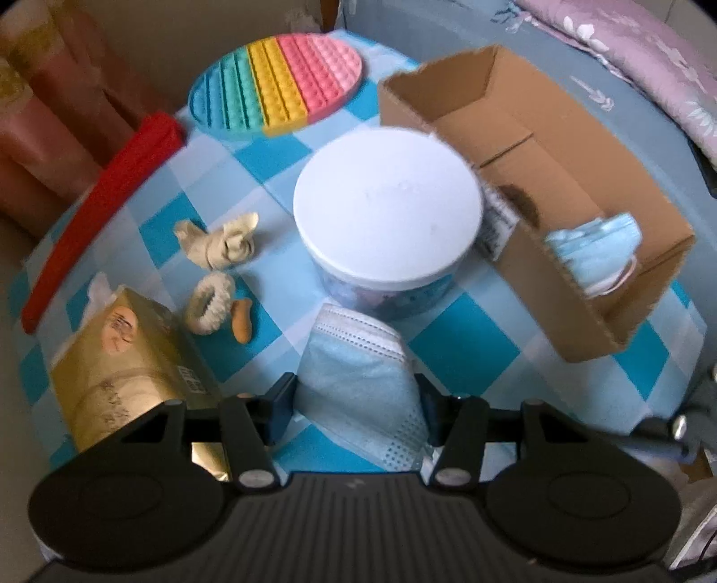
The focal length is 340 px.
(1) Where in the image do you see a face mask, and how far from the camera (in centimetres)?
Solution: (x=358, y=381), 12 centimeters
